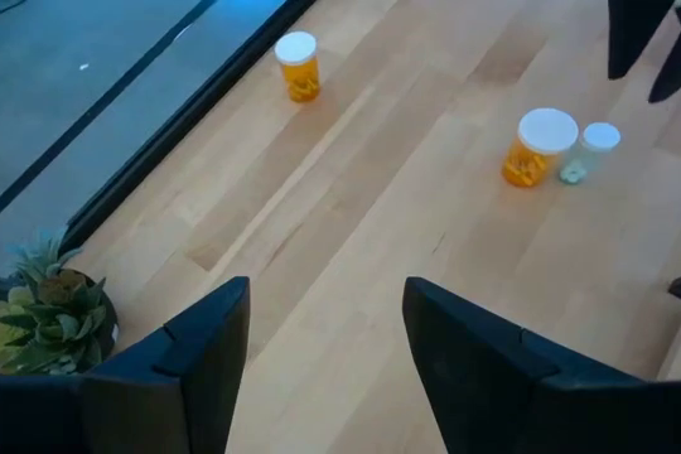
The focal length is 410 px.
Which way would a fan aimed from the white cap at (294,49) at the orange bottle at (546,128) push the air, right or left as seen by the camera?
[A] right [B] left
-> [A]
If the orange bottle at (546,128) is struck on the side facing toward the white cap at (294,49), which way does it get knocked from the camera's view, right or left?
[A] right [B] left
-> [A]
